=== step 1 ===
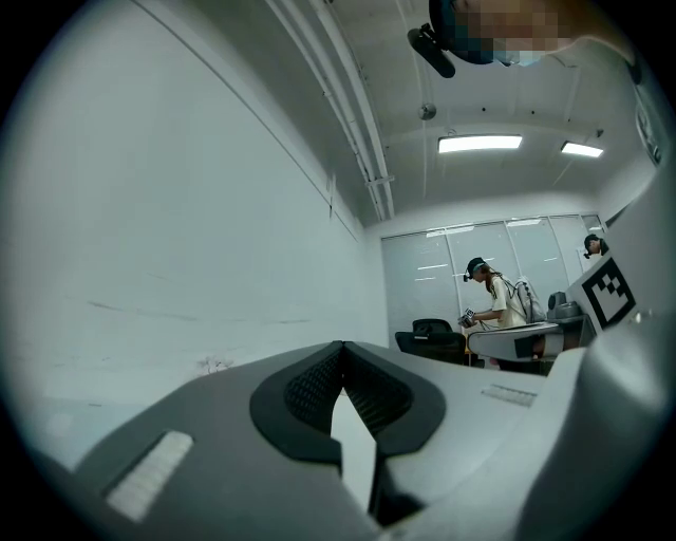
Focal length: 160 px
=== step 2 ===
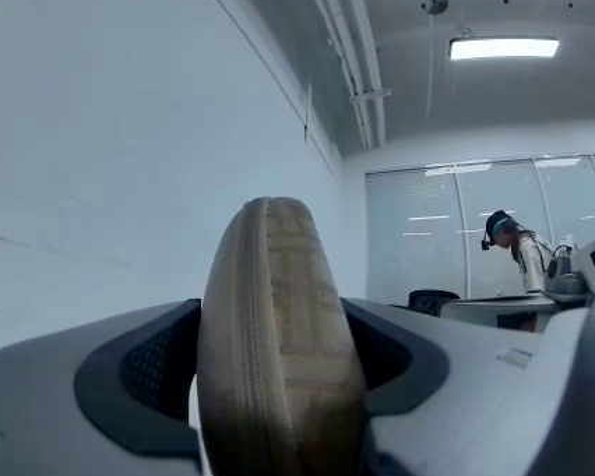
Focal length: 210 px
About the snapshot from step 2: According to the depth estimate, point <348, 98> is 243 cm from the camera.
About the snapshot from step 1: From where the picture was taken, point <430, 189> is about 242 cm away.
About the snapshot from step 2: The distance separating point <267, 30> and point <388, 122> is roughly 206 cm.
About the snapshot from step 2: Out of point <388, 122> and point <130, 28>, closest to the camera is point <130, 28>.
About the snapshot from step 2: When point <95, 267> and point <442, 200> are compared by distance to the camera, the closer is point <95, 267>.
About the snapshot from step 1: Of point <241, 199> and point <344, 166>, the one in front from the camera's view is point <241, 199>.
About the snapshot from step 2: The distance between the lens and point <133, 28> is 27 cm.
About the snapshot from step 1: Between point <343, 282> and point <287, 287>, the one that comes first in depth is point <287, 287>.
